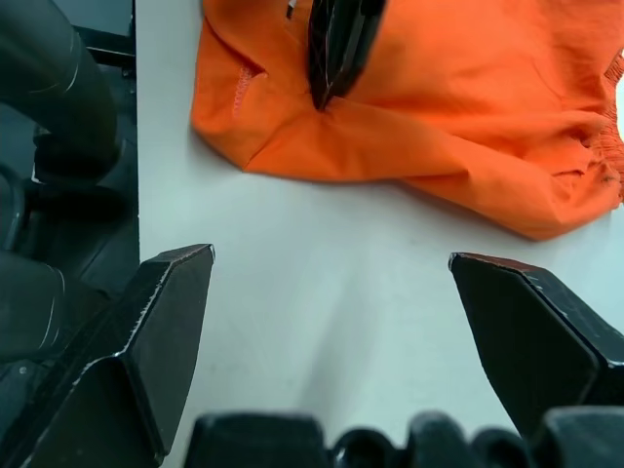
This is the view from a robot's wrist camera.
- How far does the spot at [554, 303] sit from the shorts seen at [469, 117] in millimeters?
- about 173 mm
- Using depth, how far is the spot at [550, 98] from the spot at [274, 213] in millimeters?
- about 205 mm
- How far does the spot at [554, 303] lie from the point of view of this shot in millimeters?
- about 65 mm
- which is deeper the shorts seen at [469, 117] or the spot at [550, 98]
- the spot at [550, 98]
- I need to know if the spot at [388, 116] is closer than 100 mm to the camera.
- no
- Measure the spot at [307, 205] to the spot at [329, 146], straight line. Report lengths in millimeters.
- about 31 mm
- Which is closer to where the photo was taken from, the spot at [16, 83] or the spot at [307, 205]?
- the spot at [307, 205]
